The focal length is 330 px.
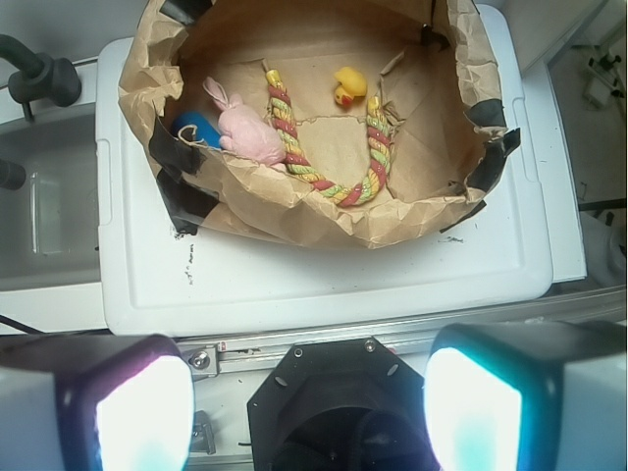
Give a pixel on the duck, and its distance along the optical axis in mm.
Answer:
(348, 85), 284 mm

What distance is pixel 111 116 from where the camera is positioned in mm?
314

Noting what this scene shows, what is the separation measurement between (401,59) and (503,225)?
7.24 inches

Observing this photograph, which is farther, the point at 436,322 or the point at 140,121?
the point at 436,322

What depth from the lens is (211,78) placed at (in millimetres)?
294

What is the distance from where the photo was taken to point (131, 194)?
307 mm

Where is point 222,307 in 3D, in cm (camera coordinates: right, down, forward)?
(-7.0, 6.2, 29.7)

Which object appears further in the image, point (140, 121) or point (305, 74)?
point (305, 74)

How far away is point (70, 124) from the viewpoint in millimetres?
340

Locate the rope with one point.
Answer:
(329, 182)

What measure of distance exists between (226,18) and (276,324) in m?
0.27

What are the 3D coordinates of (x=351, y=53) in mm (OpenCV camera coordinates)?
(50, -175, 295)

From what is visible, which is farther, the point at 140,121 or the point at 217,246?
the point at 217,246

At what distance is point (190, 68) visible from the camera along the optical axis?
0.29 metres

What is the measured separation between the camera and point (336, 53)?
29.6 centimetres

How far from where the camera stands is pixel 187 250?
30.1cm

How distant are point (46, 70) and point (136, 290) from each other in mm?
240

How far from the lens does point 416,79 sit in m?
0.29

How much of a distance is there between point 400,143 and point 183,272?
0.763 ft

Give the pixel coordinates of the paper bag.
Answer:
(295, 211)
